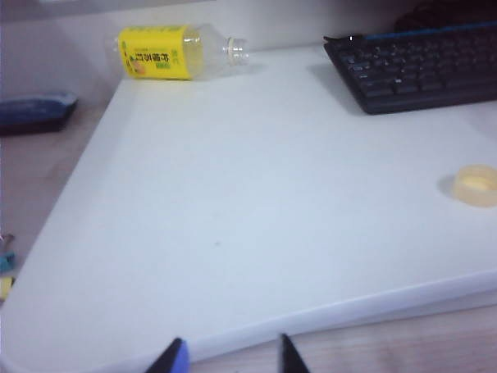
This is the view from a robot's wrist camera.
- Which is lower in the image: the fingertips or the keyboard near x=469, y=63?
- The fingertips
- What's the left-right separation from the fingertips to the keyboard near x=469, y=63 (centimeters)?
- Right 21.0 cm
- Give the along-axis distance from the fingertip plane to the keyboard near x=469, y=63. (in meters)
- About 0.339 m
